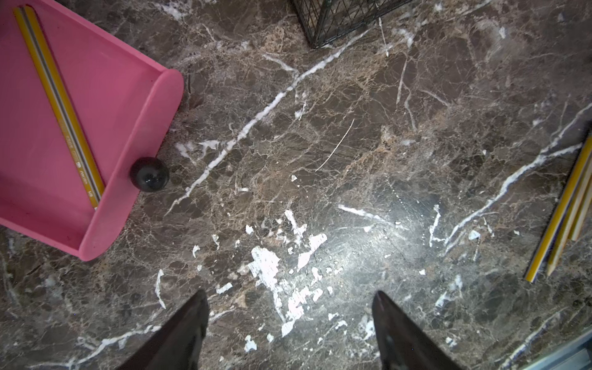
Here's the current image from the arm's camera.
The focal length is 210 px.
(1) Fingertips to the yellow pencil near (68, 121): how far? No need to be exact.
Solution: around 25 centimetres
